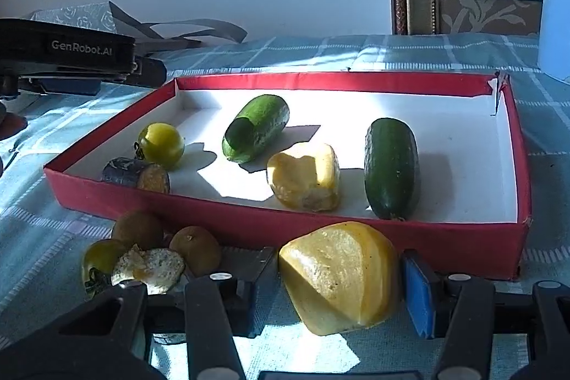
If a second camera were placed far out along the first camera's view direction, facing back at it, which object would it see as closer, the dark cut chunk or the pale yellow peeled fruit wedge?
The dark cut chunk
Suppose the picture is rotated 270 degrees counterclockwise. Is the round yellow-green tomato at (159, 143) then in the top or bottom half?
Top
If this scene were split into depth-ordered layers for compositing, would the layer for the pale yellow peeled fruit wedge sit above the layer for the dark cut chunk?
Yes
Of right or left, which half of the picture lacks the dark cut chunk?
Right
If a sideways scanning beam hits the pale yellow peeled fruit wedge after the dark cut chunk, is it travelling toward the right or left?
Right
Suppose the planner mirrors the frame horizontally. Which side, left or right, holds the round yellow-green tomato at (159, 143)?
Right
